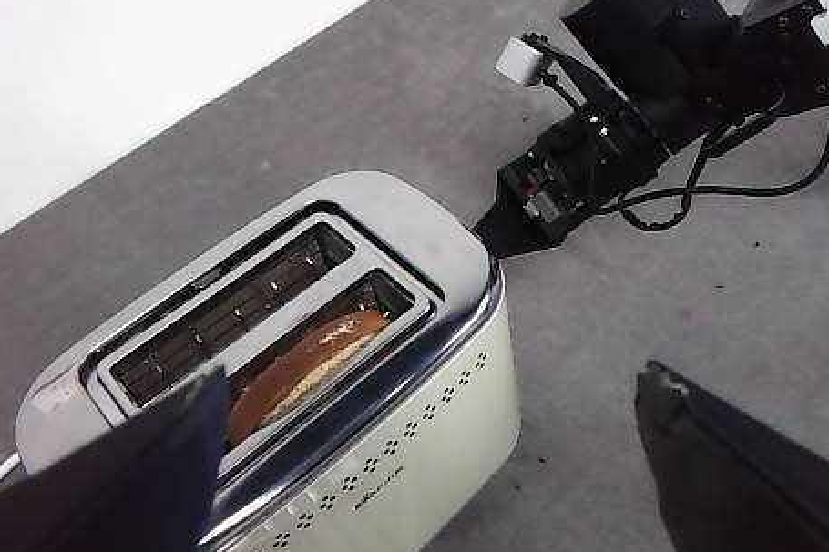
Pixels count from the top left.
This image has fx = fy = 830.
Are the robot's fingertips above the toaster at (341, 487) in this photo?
yes
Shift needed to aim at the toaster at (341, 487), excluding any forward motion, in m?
left 0.046 m and down 0.190 m
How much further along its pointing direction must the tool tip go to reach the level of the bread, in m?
roughly 0.248 m
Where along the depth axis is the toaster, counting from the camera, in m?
roughly 0.405 m
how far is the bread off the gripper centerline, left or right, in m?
left 0.069 m
